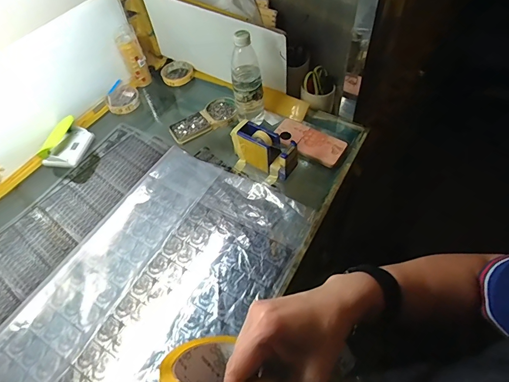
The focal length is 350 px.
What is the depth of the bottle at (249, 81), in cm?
76.0
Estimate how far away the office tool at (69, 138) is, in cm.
78.2
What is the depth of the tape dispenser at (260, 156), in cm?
71.2
